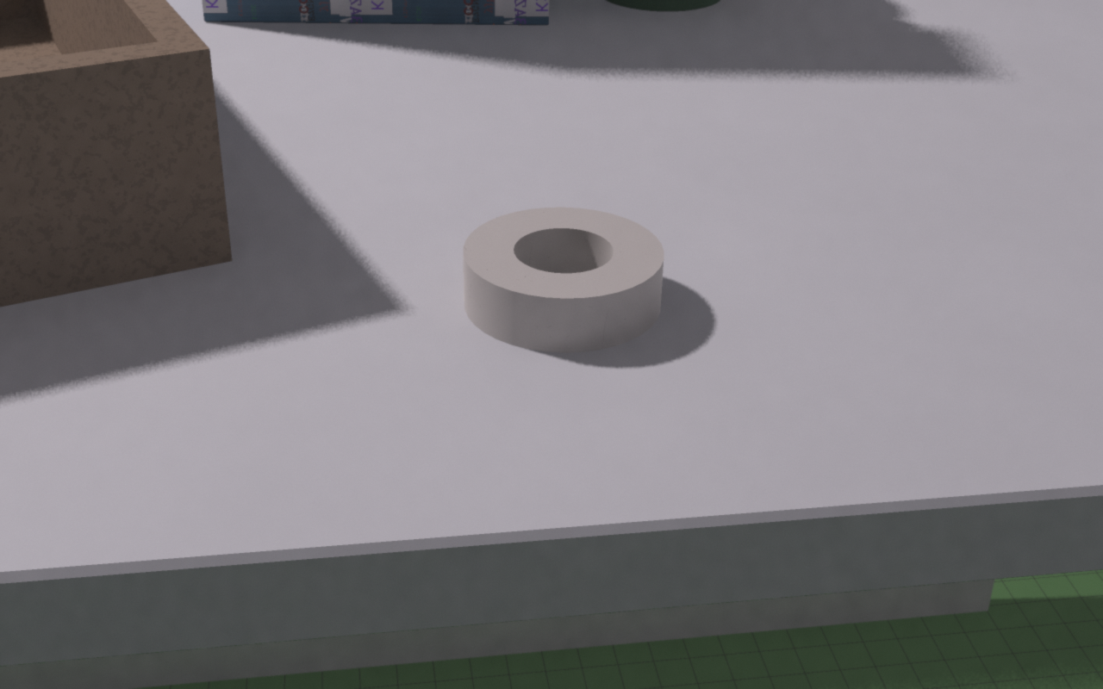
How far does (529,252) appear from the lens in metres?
0.475

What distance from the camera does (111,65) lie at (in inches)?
17.42

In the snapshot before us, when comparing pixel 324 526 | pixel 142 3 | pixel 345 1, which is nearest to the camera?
pixel 324 526

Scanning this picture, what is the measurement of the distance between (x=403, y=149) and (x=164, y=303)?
145 mm

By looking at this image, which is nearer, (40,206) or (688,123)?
(40,206)

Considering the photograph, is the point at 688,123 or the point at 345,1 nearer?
the point at 688,123

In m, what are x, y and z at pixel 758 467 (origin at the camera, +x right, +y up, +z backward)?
(0.056, -0.033, -0.394)

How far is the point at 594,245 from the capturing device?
47.5 cm

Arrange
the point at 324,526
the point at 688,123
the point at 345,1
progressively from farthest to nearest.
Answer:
the point at 345,1 → the point at 688,123 → the point at 324,526

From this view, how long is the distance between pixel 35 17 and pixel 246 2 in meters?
0.102

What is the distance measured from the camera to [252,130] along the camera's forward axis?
0.592m

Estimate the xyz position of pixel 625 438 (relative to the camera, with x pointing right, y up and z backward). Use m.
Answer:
(0.021, -0.026, -0.404)

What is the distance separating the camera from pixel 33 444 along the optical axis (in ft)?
1.301

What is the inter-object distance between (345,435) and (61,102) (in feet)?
0.461

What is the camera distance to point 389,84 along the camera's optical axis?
64.0 cm

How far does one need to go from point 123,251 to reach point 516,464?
16.5 cm

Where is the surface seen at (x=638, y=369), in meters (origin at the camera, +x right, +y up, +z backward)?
(0.026, -0.007, -0.437)

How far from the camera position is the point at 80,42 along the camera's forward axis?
60.1cm

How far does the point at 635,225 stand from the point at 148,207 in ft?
0.521

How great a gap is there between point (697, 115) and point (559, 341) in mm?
207

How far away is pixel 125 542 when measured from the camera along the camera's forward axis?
0.361 meters

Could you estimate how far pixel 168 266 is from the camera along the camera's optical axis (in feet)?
1.583
